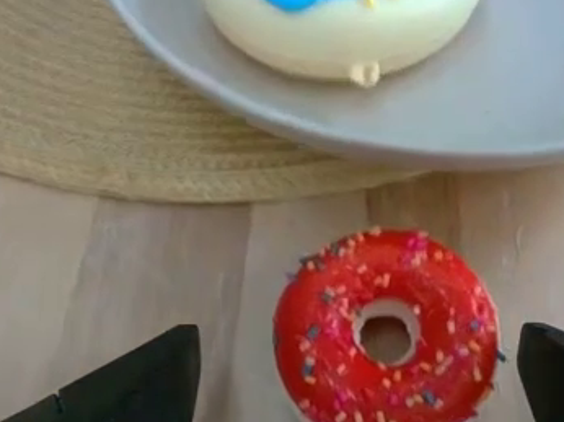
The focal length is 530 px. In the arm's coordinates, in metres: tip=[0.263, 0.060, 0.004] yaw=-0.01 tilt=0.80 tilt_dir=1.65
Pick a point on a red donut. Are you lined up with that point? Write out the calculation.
Red donut: pixel (385, 338)
Where the gripper would land if it went straight down: (374, 356)
Error right in the image ≈ 0.003 m
Error up in the image ≈ 0.007 m
Image right, in the arm's axes = (cos(yaw), sin(yaw)) = (cos(-0.01), sin(-0.01)) = (1.000, -0.010)
Image up, in the arm's axes = (-sin(yaw), cos(yaw)) = (0.010, 1.000)
Move = error right × image right + error up × image up = 0.003 × (1.000, -0.010) + 0.007 × (0.010, 1.000) = (0.003, 0.007) m
Goal = tip + move = (0.263, 0.060) + (0.003, 0.007) = (0.266, 0.067) m
Length of the move = √(0.003² + 0.007²) = 0.008 m
Lined up (within 0.02 m)? 0.008 < 0.02, so yes
